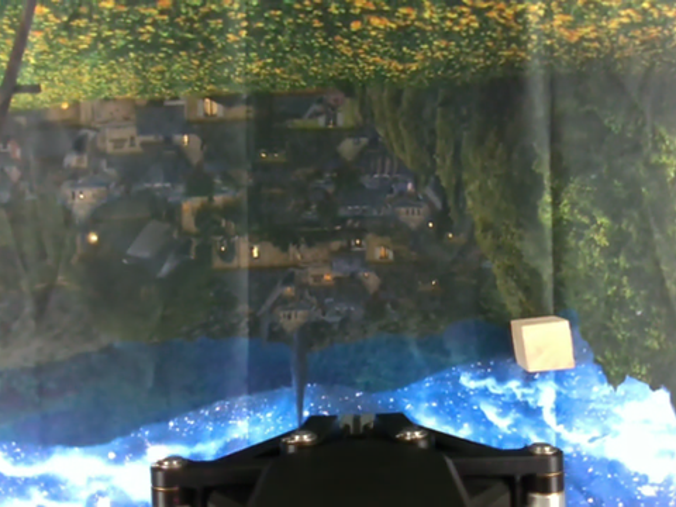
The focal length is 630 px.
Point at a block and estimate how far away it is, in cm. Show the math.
Position in the image: (542, 333)
Edge pixels: (514, 347), (570, 341)
Size in the image = sqrt((570 - 514)**2 + (347 - 341)**2) = 56 px
True size ~ 3.4 cm
Depth = focal length * true size / size in the image = 630 * 3.4 / 56 = 38.2 cm
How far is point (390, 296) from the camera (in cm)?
42.3
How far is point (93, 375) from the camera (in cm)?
42.3
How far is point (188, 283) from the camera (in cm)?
42.2
